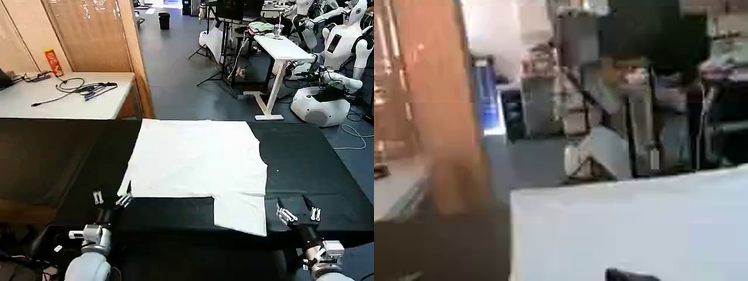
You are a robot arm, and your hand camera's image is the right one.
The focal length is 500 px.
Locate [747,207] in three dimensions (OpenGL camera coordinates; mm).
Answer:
(186, -69, -527)

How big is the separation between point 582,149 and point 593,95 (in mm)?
638

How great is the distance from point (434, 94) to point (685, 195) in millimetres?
785

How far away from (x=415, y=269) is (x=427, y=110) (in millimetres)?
839

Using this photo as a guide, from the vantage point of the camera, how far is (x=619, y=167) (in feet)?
11.065

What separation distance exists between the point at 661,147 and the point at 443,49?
1610 mm

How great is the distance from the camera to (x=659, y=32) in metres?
2.329

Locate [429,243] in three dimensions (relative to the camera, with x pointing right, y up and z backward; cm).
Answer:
(-15.3, -11.9, -55.6)

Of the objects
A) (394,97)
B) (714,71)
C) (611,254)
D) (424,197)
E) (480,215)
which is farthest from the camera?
(714,71)

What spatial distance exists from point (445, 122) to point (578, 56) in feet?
6.877

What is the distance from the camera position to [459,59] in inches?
41.40

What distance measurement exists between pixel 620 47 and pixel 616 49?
0.87 inches

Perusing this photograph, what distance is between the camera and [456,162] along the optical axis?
118.8cm

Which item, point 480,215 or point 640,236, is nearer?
point 640,236

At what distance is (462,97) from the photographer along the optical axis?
1.087 metres

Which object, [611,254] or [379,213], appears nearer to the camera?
[611,254]

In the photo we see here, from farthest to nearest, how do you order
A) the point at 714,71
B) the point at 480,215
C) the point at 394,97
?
1. the point at 714,71
2. the point at 394,97
3. the point at 480,215

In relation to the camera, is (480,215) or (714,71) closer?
(480,215)

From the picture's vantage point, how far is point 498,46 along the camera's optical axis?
709.7 cm

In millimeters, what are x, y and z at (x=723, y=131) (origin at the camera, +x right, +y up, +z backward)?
(1249, 57, -4099)

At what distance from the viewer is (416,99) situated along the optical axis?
1.322 m

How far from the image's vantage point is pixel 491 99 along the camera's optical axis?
284.44 inches

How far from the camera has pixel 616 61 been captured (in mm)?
2430
